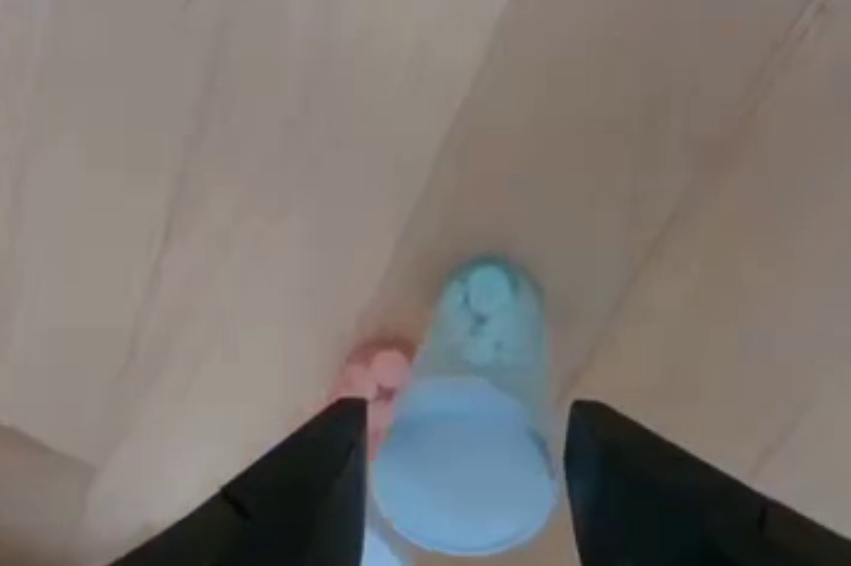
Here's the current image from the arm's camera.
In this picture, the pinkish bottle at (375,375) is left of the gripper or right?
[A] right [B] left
B

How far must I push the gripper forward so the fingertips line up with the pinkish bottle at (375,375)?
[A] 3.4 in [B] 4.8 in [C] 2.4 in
C

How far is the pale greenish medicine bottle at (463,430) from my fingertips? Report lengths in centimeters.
0.4 cm.

